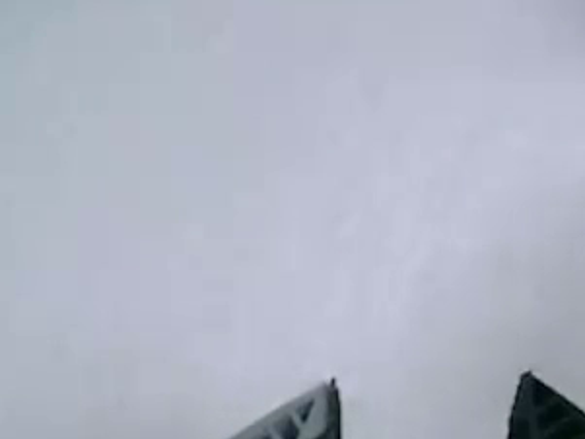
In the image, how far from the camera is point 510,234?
259 millimetres

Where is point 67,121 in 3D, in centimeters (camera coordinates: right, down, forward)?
(-8.7, -3.8, 35.5)

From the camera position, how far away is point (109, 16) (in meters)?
0.40

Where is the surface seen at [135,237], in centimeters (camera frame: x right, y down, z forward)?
(-5.2, 0.6, 30.1)

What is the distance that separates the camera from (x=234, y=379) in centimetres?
25.1

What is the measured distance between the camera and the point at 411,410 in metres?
0.23

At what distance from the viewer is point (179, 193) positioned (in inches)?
12.22

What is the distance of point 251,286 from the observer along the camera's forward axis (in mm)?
273

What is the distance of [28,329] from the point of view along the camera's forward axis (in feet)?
0.94

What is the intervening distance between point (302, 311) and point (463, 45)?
126 mm

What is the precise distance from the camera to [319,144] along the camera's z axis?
30.8 cm

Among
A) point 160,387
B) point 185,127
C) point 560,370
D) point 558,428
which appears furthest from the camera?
point 185,127

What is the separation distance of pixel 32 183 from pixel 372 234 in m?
0.14

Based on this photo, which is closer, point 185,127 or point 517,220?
point 517,220

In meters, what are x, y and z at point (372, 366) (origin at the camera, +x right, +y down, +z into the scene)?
(0.022, 0.041, 0.241)

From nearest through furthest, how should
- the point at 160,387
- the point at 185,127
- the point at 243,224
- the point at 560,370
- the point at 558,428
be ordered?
the point at 558,428
the point at 560,370
the point at 160,387
the point at 243,224
the point at 185,127

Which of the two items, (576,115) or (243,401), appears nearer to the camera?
(243,401)

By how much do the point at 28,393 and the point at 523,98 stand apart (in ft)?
0.60

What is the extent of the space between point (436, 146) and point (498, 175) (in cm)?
2.6

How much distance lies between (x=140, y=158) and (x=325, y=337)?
0.11 m

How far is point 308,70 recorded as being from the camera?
0.34 m

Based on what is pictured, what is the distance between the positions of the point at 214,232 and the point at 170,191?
0.03 metres

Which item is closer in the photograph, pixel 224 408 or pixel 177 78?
pixel 224 408
